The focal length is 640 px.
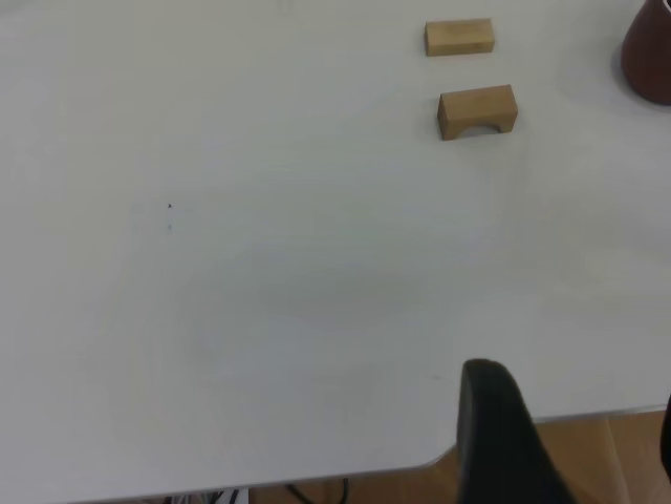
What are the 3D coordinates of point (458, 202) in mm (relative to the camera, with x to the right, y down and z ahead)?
(96, -48, 533)

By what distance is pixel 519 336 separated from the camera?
0.485 metres

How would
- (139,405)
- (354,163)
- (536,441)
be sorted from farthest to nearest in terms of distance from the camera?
1. (354,163)
2. (139,405)
3. (536,441)

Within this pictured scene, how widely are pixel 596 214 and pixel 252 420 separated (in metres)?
0.316

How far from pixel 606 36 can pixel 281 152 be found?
32.1cm

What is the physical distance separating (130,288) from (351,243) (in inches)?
7.03

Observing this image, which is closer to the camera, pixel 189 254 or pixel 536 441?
pixel 536 441

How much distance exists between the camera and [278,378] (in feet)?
1.563

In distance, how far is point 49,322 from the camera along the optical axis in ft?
1.638

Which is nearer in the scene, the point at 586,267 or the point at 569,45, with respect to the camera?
the point at 586,267

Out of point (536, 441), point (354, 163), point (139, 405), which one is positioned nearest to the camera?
point (536, 441)

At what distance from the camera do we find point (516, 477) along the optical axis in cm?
8.6

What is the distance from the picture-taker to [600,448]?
130.4 cm

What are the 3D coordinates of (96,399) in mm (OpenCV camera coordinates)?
(-180, 102, 474)

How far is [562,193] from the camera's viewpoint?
1.751ft

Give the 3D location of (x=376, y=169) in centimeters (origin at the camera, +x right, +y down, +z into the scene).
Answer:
(2.9, -7.7, 54.8)

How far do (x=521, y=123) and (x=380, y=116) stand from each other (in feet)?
0.405

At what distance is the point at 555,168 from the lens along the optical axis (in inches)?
21.39

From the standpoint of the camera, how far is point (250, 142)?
0.563 meters

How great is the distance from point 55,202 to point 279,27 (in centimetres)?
26.0

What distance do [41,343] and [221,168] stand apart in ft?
0.652

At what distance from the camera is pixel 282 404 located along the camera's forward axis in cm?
46.8

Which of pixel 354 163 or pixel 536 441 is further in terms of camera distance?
pixel 354 163
